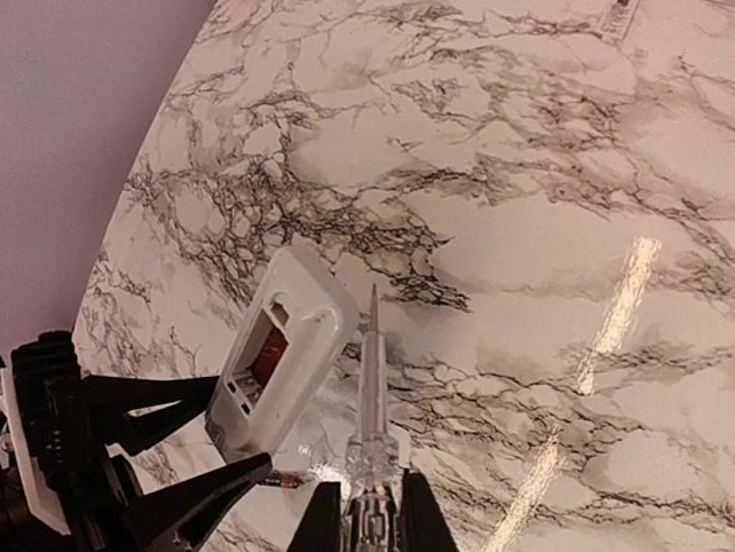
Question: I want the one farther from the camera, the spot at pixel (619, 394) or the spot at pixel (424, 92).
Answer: The spot at pixel (424, 92)

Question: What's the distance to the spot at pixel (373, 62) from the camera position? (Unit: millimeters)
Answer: 423 mm

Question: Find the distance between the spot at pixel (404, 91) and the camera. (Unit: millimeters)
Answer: 397 mm

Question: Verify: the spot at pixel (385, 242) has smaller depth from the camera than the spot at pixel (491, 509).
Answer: No

